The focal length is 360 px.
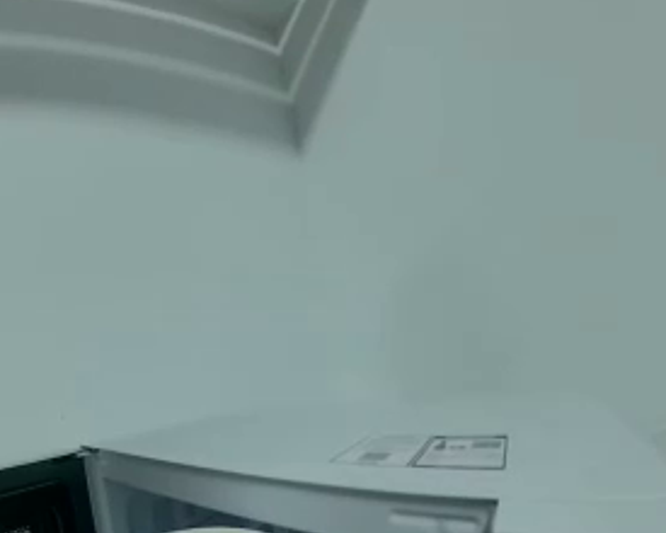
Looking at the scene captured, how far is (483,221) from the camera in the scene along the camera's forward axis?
22.92 inches

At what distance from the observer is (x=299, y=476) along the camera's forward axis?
162mm

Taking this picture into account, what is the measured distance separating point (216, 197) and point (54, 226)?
1.018 feet

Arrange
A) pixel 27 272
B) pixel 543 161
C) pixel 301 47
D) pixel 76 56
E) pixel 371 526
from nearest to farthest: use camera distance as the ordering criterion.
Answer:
pixel 371 526
pixel 27 272
pixel 543 161
pixel 76 56
pixel 301 47

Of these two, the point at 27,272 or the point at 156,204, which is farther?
the point at 156,204

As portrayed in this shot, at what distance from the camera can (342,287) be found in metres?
0.767

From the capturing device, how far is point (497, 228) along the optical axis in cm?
56.5

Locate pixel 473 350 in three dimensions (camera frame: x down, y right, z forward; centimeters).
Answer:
(12.1, 22.1, 56.7)

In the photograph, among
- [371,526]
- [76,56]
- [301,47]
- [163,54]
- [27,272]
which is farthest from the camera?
[301,47]

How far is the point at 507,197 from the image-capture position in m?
0.558

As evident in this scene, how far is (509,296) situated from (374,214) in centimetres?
29.7

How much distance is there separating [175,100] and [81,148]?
243 mm

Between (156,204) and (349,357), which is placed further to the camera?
(349,357)

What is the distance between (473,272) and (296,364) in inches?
14.20

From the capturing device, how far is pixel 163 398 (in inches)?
19.74

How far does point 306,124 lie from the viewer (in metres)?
0.900

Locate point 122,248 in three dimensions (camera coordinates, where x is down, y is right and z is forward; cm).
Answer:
(-4.4, -33.6, 53.9)

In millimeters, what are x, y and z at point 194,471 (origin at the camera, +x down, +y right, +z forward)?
(124, -81, 187)

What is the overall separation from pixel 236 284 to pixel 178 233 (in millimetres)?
141

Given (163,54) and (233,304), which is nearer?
(233,304)

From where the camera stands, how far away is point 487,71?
0.587m

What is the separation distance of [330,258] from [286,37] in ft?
2.122

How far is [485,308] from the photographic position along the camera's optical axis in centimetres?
56.4
